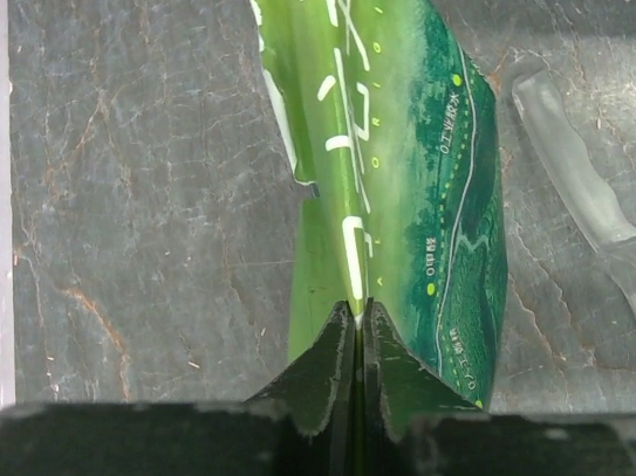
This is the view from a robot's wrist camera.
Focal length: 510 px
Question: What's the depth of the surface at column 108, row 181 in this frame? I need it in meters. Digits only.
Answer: 0.425

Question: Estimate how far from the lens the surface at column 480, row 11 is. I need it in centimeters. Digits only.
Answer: 31.8

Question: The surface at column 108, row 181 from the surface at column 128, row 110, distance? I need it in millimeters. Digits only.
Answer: 59

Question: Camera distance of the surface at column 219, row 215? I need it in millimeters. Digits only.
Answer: 387

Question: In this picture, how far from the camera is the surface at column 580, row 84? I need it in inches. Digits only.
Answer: 11.7

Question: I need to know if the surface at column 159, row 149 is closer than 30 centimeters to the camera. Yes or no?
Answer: No.

